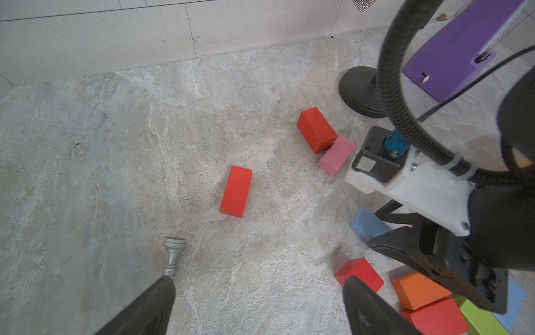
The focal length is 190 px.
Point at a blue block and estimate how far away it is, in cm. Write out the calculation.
Pixel: (366, 225)
Opposite edges: (361, 236), (377, 217)
Apparent size = sqrt((377 - 361)^2 + (236 - 217)^2) = 25 px
Physical size ≈ 3.0 cm
Depth = focal length * physical size / apparent size = 190 * 3.0 / 25 = 22.8 cm
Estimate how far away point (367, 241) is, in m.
0.228
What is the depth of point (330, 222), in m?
0.242
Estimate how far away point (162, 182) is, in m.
0.246
